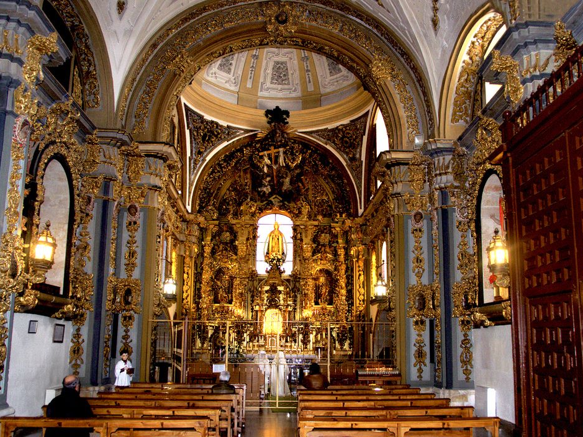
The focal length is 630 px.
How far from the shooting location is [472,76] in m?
12.9

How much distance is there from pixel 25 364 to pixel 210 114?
13.8 metres

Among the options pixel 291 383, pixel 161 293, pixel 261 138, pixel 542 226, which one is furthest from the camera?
pixel 261 138

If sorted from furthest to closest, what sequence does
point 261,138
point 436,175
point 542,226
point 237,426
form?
point 261,138, point 436,175, point 237,426, point 542,226

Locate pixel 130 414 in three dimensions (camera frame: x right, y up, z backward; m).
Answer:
(-2.07, -2.52, -8.08)

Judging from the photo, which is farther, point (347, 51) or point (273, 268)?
point (273, 268)

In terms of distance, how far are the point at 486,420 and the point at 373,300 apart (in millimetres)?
12508

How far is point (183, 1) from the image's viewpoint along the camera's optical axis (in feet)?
47.2

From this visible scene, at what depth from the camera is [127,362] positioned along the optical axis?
13098 millimetres

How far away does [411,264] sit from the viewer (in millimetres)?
14748

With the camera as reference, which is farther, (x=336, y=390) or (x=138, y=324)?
(x=138, y=324)

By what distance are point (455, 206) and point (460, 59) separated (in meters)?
3.03

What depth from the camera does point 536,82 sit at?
8208 mm

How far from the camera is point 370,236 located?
850 inches

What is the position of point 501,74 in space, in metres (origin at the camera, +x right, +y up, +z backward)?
(2.99, 2.05, -8.92)

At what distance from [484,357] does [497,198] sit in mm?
2974

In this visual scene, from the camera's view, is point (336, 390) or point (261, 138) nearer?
point (336, 390)

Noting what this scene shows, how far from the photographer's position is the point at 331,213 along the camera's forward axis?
2468 centimetres

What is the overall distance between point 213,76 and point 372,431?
1676 cm

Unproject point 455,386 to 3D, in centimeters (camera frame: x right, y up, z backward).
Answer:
(330, -338, -1262)

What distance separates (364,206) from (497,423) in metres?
16.1

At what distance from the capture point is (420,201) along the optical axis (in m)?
14.5

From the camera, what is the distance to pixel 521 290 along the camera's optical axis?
7.65 metres
